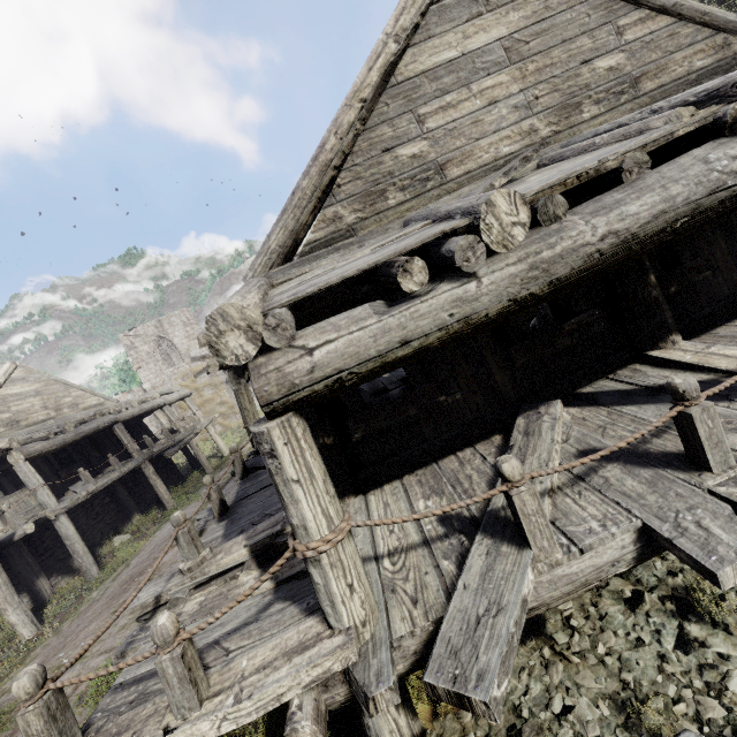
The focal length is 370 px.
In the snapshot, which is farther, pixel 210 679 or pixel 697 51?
pixel 697 51

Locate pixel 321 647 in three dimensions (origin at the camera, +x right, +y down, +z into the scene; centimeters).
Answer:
(-34, 204, 270)

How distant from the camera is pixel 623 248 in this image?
2.82 meters

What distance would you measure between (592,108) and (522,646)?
6846 mm

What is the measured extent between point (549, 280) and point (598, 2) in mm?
5090

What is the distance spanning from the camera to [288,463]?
9.04 feet

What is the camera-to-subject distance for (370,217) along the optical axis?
5.16 metres

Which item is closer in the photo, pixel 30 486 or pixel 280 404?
pixel 280 404

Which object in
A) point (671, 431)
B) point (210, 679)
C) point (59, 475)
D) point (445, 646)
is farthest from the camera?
point (59, 475)

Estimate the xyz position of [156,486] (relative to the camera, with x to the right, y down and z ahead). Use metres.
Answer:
(-9.76, 5.42, 16.92)

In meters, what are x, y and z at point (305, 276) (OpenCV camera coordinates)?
(-0.66, -0.96, 3.86)

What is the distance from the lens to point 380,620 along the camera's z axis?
2900mm

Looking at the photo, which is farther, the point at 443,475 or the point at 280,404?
the point at 443,475

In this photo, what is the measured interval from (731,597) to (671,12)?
7.18 metres

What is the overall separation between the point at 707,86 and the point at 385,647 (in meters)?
5.22

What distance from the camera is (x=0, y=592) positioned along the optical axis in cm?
998

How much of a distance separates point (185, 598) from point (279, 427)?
11.5 feet

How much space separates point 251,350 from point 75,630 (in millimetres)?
10925

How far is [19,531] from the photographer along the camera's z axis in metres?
10.9

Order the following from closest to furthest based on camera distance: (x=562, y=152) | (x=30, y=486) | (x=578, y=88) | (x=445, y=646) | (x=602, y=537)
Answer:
1. (x=445, y=646)
2. (x=602, y=537)
3. (x=562, y=152)
4. (x=578, y=88)
5. (x=30, y=486)

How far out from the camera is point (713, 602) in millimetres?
3203

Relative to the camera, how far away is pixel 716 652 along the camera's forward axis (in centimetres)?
290

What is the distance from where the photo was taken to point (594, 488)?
10.7 ft
